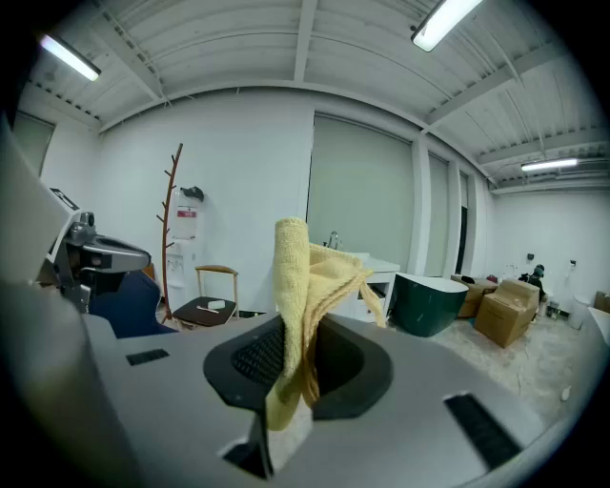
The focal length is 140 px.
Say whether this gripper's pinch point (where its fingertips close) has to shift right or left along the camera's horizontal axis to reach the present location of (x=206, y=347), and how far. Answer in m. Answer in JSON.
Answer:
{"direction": "left", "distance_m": 0.034}

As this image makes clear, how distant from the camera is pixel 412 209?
1.844 meters

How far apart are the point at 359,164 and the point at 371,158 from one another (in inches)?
8.96

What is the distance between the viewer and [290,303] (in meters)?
0.085

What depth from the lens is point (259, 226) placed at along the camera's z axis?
56.04 inches

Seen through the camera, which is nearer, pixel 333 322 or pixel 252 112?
pixel 333 322

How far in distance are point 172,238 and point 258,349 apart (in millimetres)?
1640

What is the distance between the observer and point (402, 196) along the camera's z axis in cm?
180.9

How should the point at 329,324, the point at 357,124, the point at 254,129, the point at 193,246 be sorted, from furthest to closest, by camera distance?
1. the point at 357,124
2. the point at 254,129
3. the point at 193,246
4. the point at 329,324

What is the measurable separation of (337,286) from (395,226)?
83.53 inches

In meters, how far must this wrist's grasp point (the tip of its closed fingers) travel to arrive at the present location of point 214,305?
1.132

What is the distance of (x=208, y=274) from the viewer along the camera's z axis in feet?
4.524

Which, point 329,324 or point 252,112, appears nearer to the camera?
point 329,324

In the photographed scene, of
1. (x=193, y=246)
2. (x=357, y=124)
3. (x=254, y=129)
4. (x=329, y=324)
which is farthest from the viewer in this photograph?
(x=357, y=124)

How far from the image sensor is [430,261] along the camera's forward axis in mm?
1962

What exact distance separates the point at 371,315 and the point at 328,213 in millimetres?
1161

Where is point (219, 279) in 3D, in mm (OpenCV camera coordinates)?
(-929, 407, 1400)

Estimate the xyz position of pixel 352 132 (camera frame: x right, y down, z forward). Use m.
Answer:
(0.655, -1.544, 1.669)

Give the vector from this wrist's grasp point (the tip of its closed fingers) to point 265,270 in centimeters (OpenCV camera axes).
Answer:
(-41.0, 23.9, 134.8)

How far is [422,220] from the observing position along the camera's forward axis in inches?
67.72

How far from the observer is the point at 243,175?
1369 mm

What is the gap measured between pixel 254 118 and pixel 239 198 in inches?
39.74

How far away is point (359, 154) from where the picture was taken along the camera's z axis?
5.555 ft

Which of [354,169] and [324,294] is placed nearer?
[324,294]

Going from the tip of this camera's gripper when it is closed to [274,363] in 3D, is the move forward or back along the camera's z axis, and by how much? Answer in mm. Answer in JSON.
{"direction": "back", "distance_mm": 31}

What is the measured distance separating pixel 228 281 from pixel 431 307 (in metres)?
2.123

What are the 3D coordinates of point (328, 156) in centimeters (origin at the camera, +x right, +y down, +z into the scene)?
(28.9, -107.5, 163.9)
